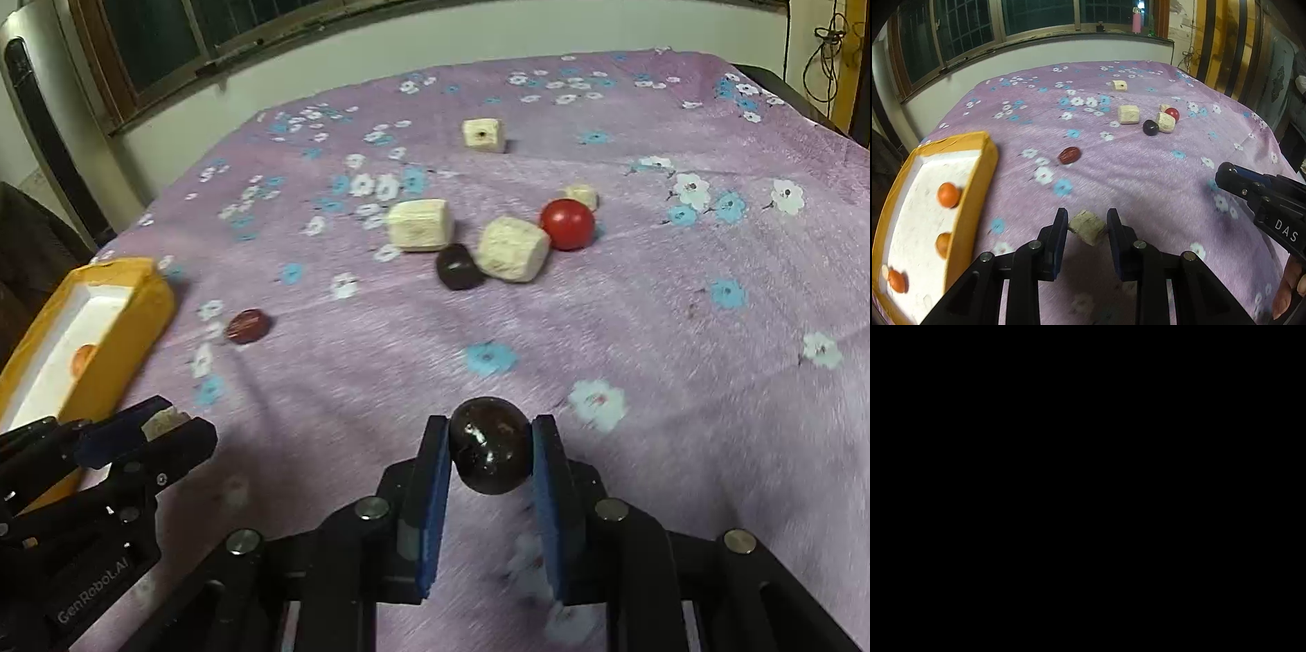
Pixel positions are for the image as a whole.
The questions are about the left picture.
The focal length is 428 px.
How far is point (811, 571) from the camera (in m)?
0.097
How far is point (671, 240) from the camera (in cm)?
22.1
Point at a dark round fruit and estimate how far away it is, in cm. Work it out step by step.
Position in the image: (491, 446)
Edge pixels: (491, 396), (491, 495)
Size in pixels = 495 - 396 = 99 px
Real size ~ 2.7 cm
Distance from the camera = focal length * real size / size in pixels = 428 * 2.7 / 99 = 11.7 cm
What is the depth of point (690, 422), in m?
0.150
